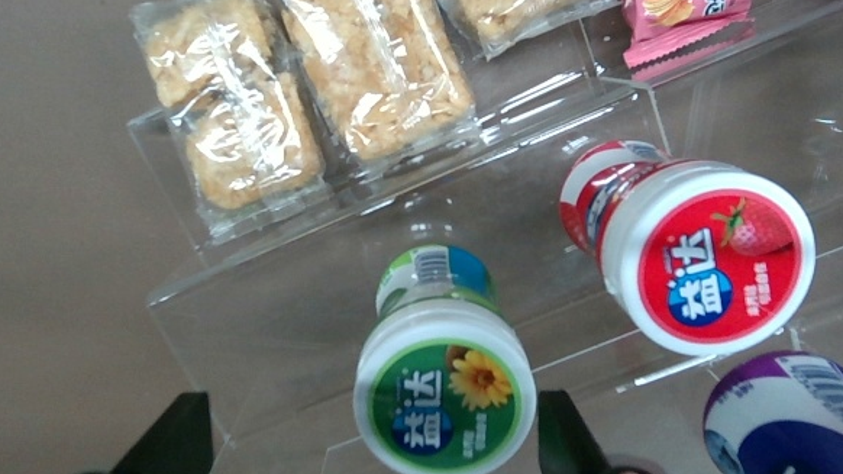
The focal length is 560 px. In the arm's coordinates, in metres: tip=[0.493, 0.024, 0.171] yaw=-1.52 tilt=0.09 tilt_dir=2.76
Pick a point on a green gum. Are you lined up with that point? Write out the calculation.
Green gum: pixel (445, 386)
Spot straight below the gripper: (383, 377)
Offset right in the image ~ 0.018 m
Offset up in the image ~ -0.003 m
Image right, in the arm's axes = (cos(yaw), sin(yaw)) = (cos(-1.52), sin(-1.52)) = (0.051, -0.999)
Image up, in the arm's axes = (-sin(yaw), cos(yaw)) = (0.999, 0.051)
Move = offset right * image right + offset up * image up = 0.018 * (0.051, -0.999) + (-0.003) * (0.999, 0.051) = (-0.002, -0.018) m
Goal = tip + move = (0.493, 0.024) + (-0.002, -0.018) = (0.491, 0.006) m
Length of the move = sqrt((-0.002)**2 + (-0.018)**2) = 0.018 m
Lined up (within 0.02 m)? 0.018 < 0.02, so yes
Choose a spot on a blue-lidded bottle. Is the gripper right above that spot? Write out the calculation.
Blue-lidded bottle: pixel (793, 429)
Spot straight below the gripper: (383, 377)
Offset right in the image ~ 0.114 m
Offset up in the image ~ -0.010 m
Image right, in the arm's axes = (cos(yaw), sin(yaw)) = (cos(-1.52), sin(-1.52)) = (0.051, -0.999)
Image up, in the arm's axes = (-sin(yaw), cos(yaw)) = (0.999, 0.051)
Move = offset right * image right + offset up * image up = 0.114 * (0.051, -0.999) + (-0.010) * (0.999, 0.051) = (-0.004, -0.114) m
Goal = tip + move = (0.493, 0.024) + (-0.004, -0.114) = (0.489, -0.090) m
Length of the move = sqrt((-0.004)**2 + (-0.114)**2) = 0.114 m
Lined up (within 0.02 m)? 0.114 >= 0.02, so no
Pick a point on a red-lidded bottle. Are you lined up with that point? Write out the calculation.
Red-lidded bottle: pixel (706, 255)
Spot straight below the gripper: (383, 377)
Offset right in the image ~ 0.090 m
Offset up in the image ~ 0.036 m
Image right, in the arm's axes = (cos(yaw), sin(yaw)) = (cos(-1.52), sin(-1.52)) = (0.051, -0.999)
Image up, in the arm's axes = (-sin(yaw), cos(yaw)) = (0.999, 0.051)
Move = offset right * image right + offset up * image up = 0.090 * (0.051, -0.999) + 0.036 * (0.999, 0.051) = (0.041, -0.088) m
Goal = tip + move = (0.493, 0.024) + (0.041, -0.088) = (0.534, -0.064) m
Length of the move = sqrt(0.041**2 + (-0.088)**2) = 0.097 m
Lined up (within 0.02 m)? 0.097 >= 0.02, so no
